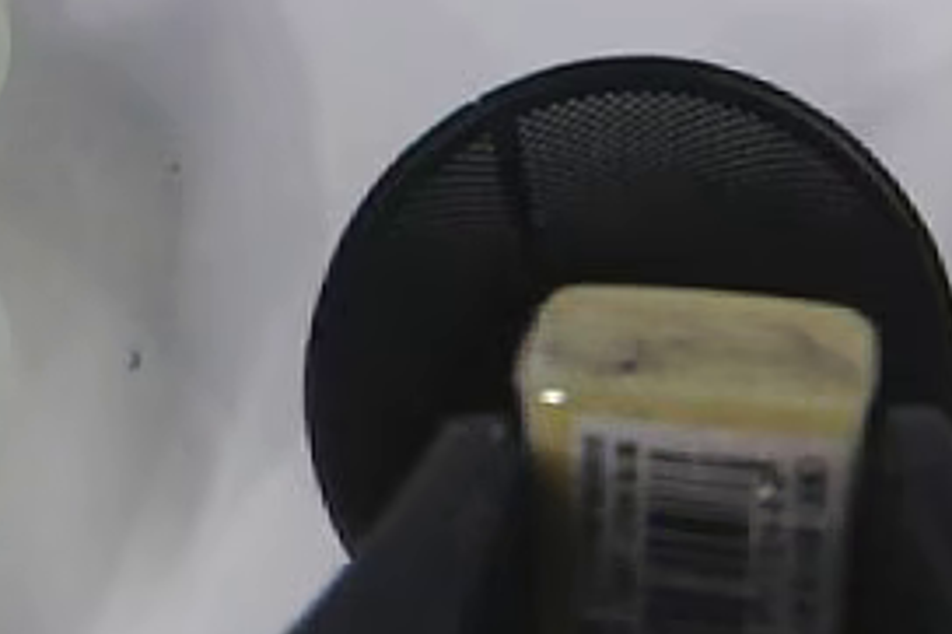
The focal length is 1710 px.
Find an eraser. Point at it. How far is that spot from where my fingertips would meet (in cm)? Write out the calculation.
Where the fingertips would meet: at (683, 464), depth ≈ 12.1 cm
Eraser: at (694, 527), depth ≈ 10.7 cm
Ahead = object depth - fingertip depth = 10.7 - 12.1 = -1.4 cm
Right of the fingertips ≈ 0.1 cm
Down from the fingertips ≈ 0.1 cm
Straight-line distance = √(ahead² + right² + down²) = √((-1.4)² + 0.1² + 0.1²) = 1.4 cm
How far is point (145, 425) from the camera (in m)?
0.313
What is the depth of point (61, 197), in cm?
32.9
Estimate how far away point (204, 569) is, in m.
0.304
